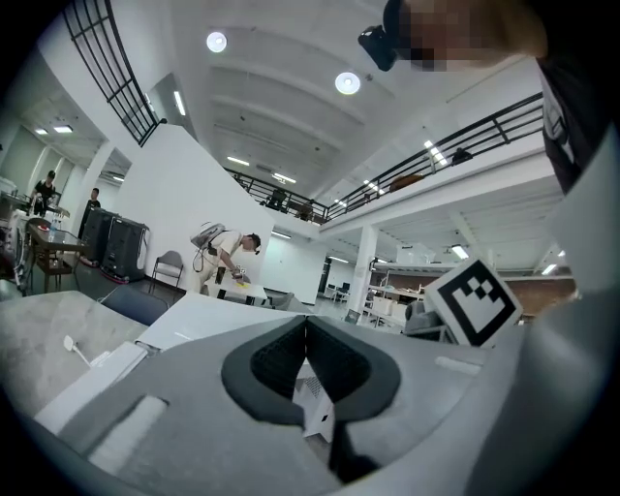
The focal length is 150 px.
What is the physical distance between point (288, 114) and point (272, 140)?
4.101 feet

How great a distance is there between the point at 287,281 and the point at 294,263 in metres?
0.743

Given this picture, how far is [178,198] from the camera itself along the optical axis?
7.082 ft

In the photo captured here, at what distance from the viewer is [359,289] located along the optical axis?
2.628 meters

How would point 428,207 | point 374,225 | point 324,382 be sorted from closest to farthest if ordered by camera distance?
point 324,382
point 428,207
point 374,225

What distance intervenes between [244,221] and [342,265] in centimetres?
425.1

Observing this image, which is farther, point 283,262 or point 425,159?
point 283,262

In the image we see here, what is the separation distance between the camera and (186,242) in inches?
86.88

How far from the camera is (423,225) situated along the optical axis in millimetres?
2678

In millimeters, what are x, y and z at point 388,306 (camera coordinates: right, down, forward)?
(1256, 947, 2053)

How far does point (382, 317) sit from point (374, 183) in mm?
3258

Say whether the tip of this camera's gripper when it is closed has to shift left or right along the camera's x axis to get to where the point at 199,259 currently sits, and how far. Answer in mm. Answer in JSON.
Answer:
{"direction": "left", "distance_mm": 1234}

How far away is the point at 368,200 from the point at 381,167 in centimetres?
178.5

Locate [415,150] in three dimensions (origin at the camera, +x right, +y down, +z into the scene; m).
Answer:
(3.092, -2.824, 3.270)

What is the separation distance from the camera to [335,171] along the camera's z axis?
4894mm

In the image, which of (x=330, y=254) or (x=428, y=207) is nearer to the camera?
(x=428, y=207)

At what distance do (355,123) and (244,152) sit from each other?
4491 mm

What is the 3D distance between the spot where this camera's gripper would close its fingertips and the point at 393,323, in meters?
2.363

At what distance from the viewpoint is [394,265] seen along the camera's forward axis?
7.167 ft

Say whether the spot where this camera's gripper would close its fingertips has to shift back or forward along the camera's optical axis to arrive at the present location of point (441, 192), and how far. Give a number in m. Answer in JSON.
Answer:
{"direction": "forward", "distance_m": 1.456}

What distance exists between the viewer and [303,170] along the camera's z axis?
5.836 meters

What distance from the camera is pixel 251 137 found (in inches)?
178.13

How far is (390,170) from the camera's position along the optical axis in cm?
281.2

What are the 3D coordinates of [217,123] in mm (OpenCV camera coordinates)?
(-3402, -4576, 3908)

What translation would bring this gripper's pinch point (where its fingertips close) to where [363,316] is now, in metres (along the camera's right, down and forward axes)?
(1.055, 1.310, 2.500)

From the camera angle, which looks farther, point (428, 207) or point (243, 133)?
point (243, 133)

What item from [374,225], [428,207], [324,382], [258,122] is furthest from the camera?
[258,122]
